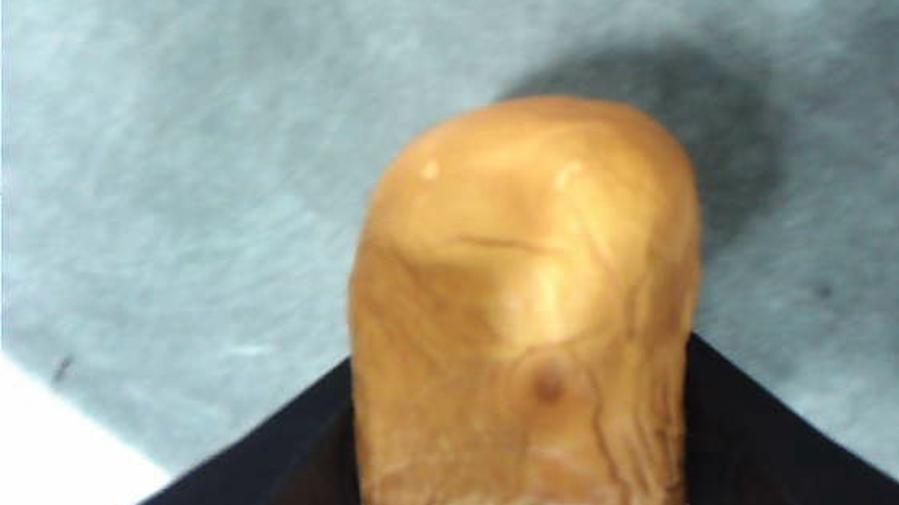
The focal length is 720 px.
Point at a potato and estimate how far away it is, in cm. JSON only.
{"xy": [529, 329], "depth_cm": 8.0}
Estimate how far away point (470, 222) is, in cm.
8.3
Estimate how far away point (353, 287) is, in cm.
9.0
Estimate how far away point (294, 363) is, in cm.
15.0
